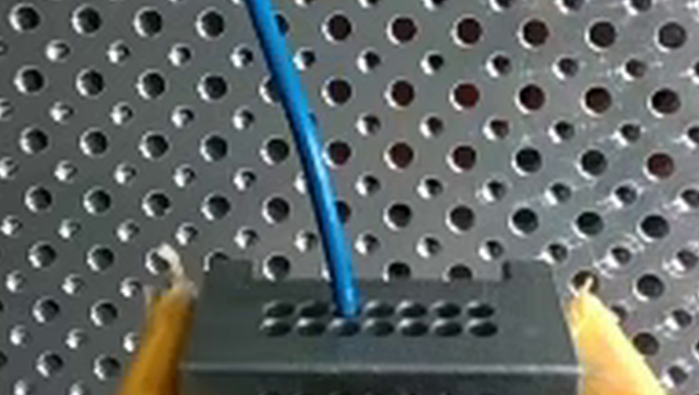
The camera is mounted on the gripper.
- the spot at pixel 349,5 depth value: 0.336 metres.
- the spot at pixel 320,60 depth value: 0.342 metres.
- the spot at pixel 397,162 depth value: 0.352 metres.
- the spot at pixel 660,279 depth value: 0.349 metres.
